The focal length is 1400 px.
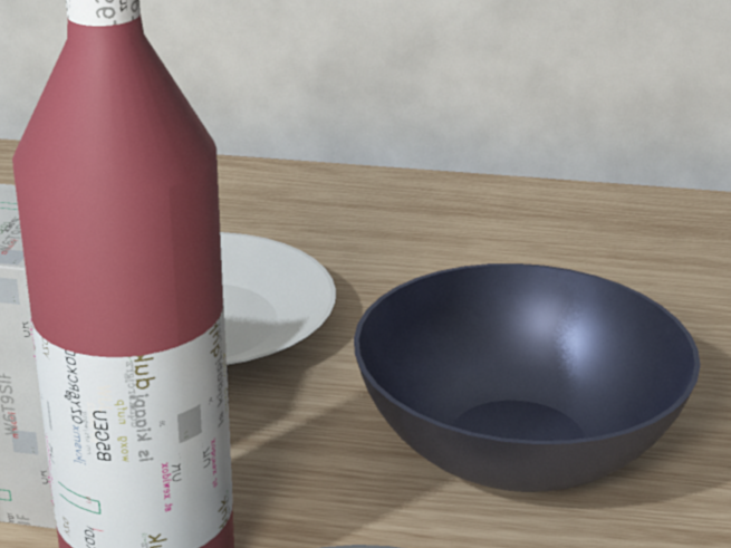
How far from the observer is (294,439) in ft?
2.691

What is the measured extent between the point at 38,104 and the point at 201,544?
226mm

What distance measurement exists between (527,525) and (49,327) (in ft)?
0.947

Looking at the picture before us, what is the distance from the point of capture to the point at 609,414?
0.826 metres

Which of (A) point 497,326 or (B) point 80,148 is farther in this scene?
(A) point 497,326

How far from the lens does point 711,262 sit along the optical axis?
3.343 feet

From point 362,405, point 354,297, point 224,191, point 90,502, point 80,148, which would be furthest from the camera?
point 224,191

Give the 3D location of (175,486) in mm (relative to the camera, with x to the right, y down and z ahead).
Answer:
(-88, 98, 647)

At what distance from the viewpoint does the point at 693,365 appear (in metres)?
0.770

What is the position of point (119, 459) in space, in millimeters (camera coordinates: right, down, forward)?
(-111, 84, 632)

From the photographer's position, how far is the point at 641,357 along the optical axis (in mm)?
830

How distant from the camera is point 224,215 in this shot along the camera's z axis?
107.9 centimetres

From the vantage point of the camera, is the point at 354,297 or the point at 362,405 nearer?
the point at 362,405

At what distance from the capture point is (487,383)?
86.0 centimetres

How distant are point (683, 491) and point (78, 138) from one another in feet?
1.321

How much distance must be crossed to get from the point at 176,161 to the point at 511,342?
1.137ft

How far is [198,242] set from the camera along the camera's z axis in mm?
602
